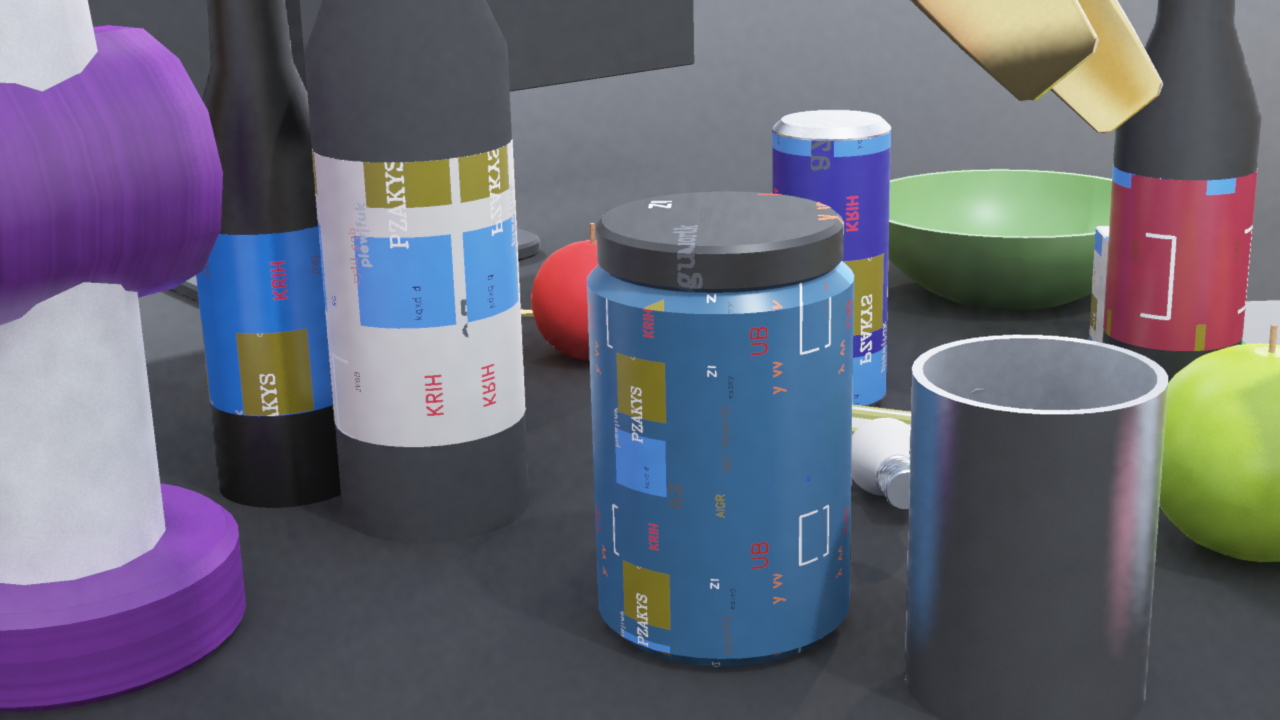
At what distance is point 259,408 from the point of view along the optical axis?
698mm

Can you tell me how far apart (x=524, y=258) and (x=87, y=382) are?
547 mm

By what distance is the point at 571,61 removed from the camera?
117.4 cm

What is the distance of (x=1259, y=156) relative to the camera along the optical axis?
1.33m

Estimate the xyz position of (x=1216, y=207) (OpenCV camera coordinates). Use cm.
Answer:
(24.3, -6.4, 73.0)

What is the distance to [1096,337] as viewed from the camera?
0.88 metres

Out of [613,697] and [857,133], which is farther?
[857,133]

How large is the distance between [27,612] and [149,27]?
51.8 cm

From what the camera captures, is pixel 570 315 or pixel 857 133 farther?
pixel 570 315

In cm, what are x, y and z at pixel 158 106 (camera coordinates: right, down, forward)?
(-15.3, -8.1, 55.1)

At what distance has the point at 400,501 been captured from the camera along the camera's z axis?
669mm

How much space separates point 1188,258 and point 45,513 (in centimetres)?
47.0

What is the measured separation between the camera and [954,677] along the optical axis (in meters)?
0.53

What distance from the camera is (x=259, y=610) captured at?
62.0 centimetres

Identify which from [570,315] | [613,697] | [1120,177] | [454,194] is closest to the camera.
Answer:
[613,697]

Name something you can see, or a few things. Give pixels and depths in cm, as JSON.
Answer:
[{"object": "jar", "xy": [722, 424], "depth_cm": 53.9}, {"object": "bowl", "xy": [999, 212], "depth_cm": 104.9}]

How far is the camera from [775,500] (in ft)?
1.80

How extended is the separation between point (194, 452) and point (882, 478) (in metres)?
0.31
